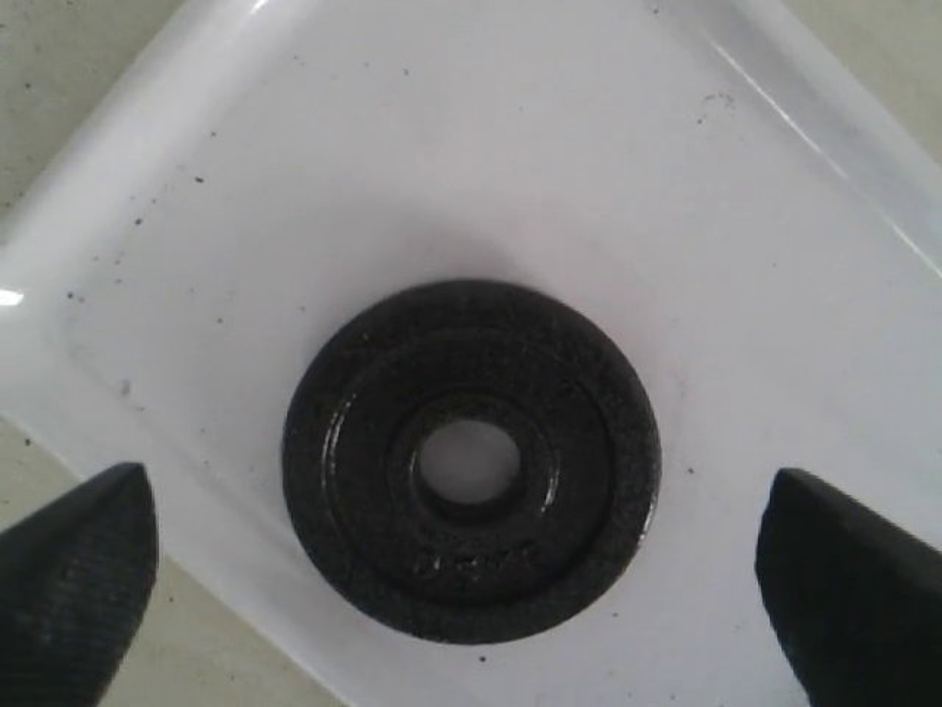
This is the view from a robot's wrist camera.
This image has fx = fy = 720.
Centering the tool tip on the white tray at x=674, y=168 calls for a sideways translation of 0.051 m to the right.
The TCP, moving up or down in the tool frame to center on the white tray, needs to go 0.046 m up.
